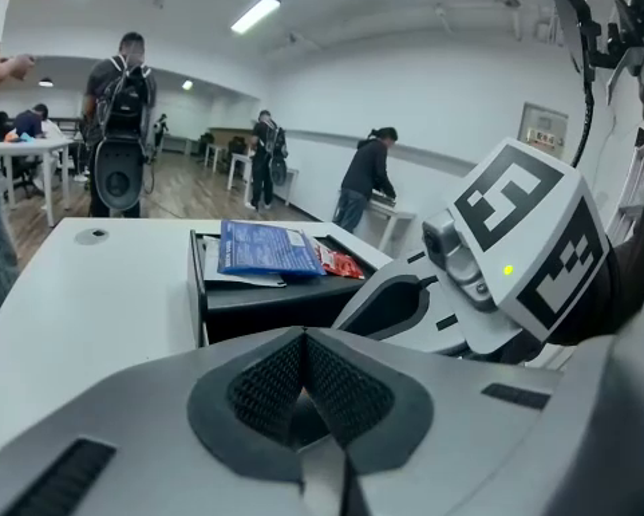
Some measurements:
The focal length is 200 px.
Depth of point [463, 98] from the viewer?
~1.50 m
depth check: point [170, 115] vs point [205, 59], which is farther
Point [170, 115]
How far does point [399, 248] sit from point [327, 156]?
~1.76 m
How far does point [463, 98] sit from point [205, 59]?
~4.34 m
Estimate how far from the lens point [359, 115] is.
~2.36 m
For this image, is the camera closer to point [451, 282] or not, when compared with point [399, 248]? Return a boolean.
True
